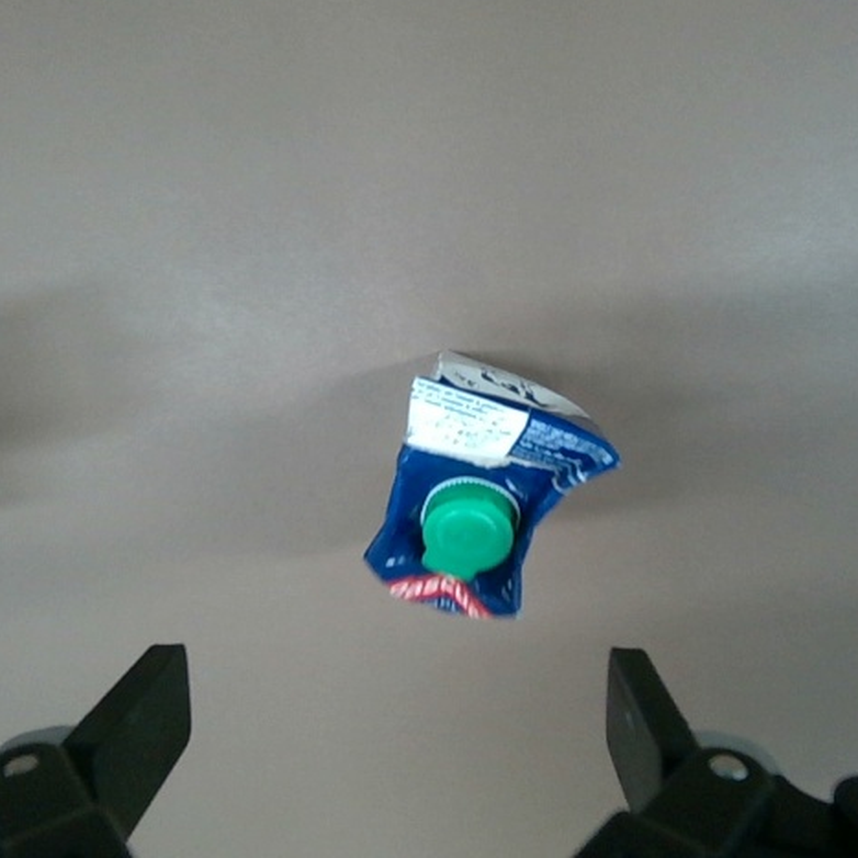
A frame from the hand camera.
the green cap camera distance: 23.6 centimeters
the green cap alignment move from the gripper's centerline: right by 1.7 centimeters; up by 2.2 centimeters
